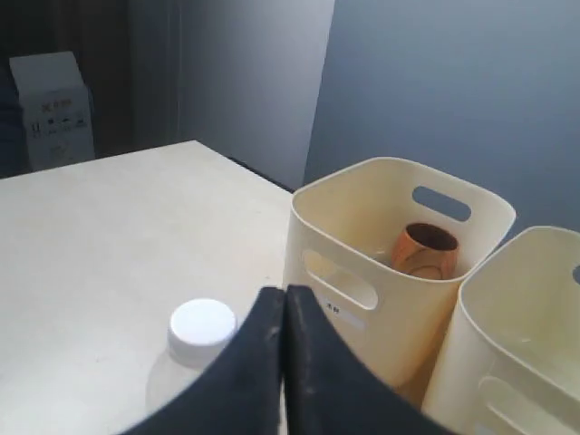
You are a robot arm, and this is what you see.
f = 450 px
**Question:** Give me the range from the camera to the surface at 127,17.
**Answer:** 1.578 m from the camera.

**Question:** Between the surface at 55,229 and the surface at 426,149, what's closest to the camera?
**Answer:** It's the surface at 55,229.

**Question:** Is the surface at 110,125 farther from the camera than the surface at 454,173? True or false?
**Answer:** True.

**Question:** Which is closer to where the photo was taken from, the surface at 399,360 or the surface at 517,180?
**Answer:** Closer: the surface at 399,360

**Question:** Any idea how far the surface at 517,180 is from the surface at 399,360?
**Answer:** Around 0.548 m, point to point.

